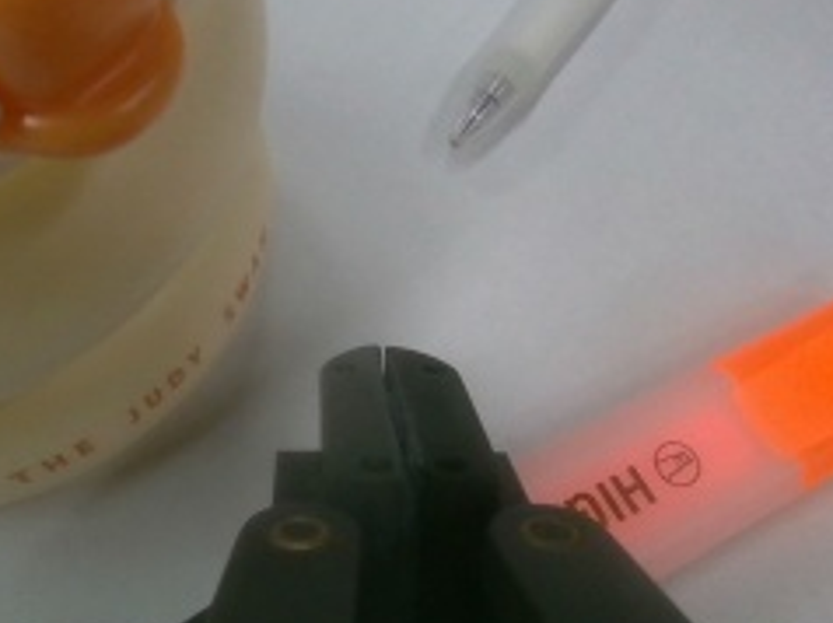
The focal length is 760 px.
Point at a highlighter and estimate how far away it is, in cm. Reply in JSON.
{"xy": [722, 442], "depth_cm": 11.5}
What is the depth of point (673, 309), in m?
0.141
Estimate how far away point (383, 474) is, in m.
0.078
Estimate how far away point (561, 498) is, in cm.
11.1
